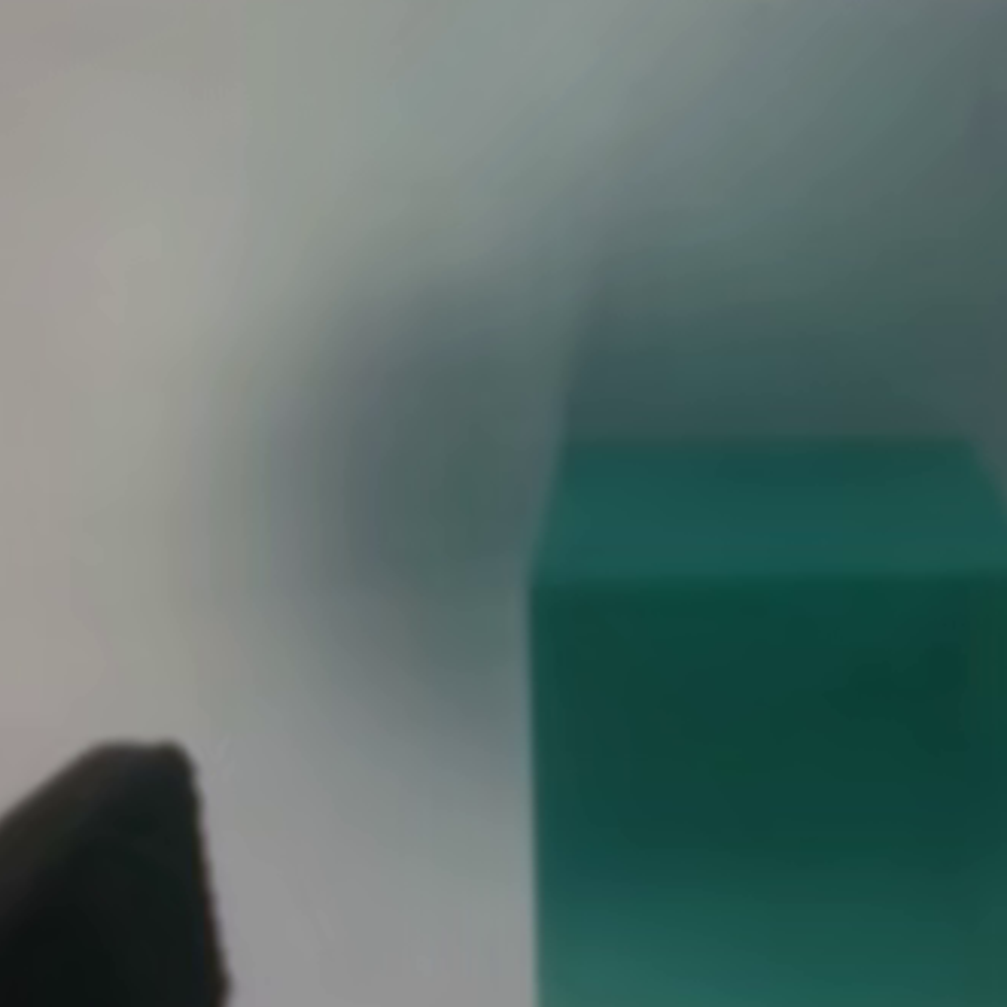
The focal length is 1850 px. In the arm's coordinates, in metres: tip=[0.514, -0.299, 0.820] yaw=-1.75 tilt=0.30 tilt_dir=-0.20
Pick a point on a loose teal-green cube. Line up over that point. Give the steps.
Loose teal-green cube: at (783, 740)
Going straight down, the gripper lands at: (799, 720)
Gap right in the image ≈ -0.001 m
Gap up in the image ≈ -0.002 m
Image right, in the arm's axes = (cos(yaw), sin(yaw)) = (cos(-1.75), sin(-1.75)) = (-0.178, -0.984)
Image up, in the arm's axes = (-sin(yaw), cos(yaw)) = (0.984, -0.178)
Move = gap right × image right + gap up × image up = -0.001 × (-0.178, -0.984) + (-0.002) × (0.984, -0.178) = (-0.002, 0.001) m
Target = tip + move = (0.514, -0.299) + (-0.002, 0.001) = (0.512, -0.298) m
Distance to move = √((-0.002)² + 0.001²) = 0.002 m
Lined up before the move (within 0.02 m)? 0.002 < 0.02, so yes
